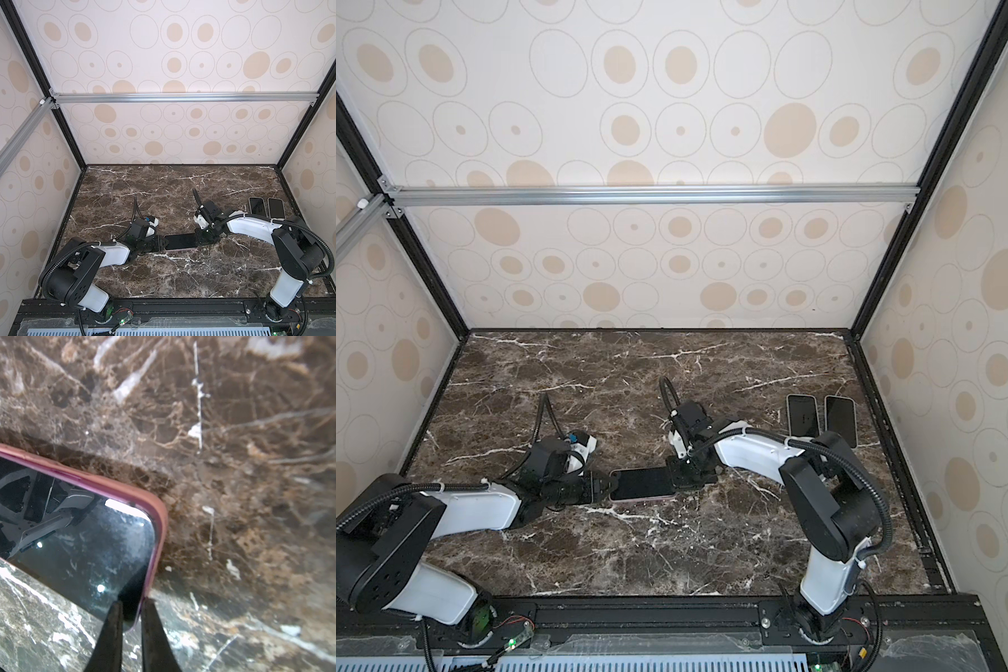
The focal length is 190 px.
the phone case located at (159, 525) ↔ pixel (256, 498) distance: 0.04 m
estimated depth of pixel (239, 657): 0.11 m
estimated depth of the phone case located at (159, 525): 0.08 m
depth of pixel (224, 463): 0.08 m
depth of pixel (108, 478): 0.09 m
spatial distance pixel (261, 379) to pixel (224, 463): 0.03 m
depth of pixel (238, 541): 0.09 m
